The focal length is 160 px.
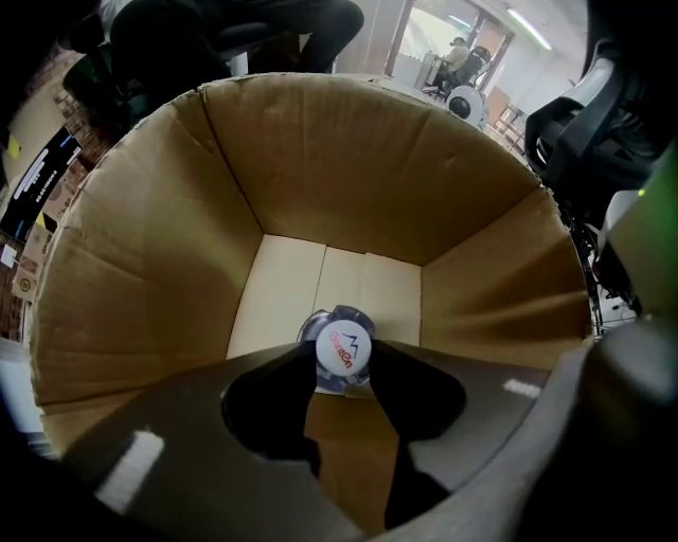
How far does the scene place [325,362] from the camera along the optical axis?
0.084 metres

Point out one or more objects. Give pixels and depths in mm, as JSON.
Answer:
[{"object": "cap", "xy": [341, 365], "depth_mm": 83}]

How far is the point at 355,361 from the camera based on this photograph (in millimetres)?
85
